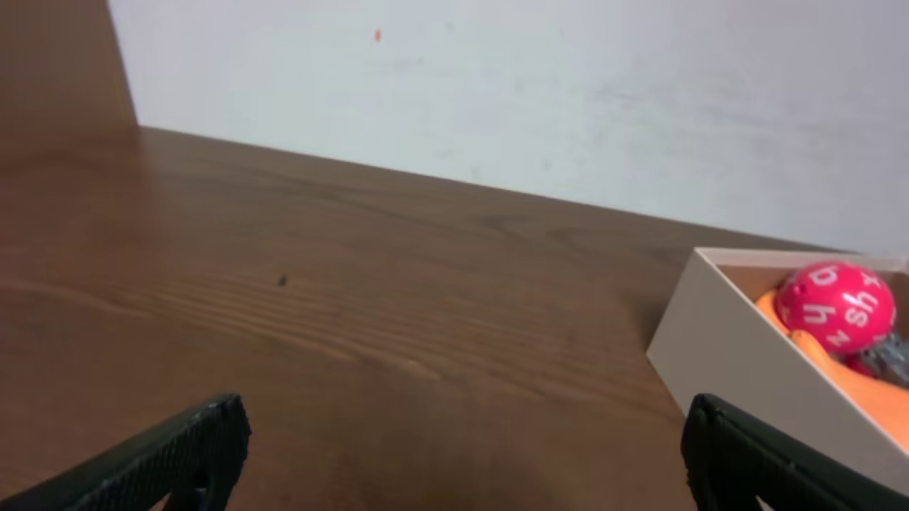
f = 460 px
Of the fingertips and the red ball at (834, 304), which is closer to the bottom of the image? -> the fingertips
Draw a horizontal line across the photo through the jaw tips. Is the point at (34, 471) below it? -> yes
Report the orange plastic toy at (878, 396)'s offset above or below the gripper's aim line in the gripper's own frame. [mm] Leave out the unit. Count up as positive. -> -122
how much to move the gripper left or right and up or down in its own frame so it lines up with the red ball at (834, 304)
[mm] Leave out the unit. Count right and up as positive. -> 247, -88
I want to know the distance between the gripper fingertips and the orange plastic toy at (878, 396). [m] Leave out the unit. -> 0.310
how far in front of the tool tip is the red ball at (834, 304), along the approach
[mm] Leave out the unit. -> 185
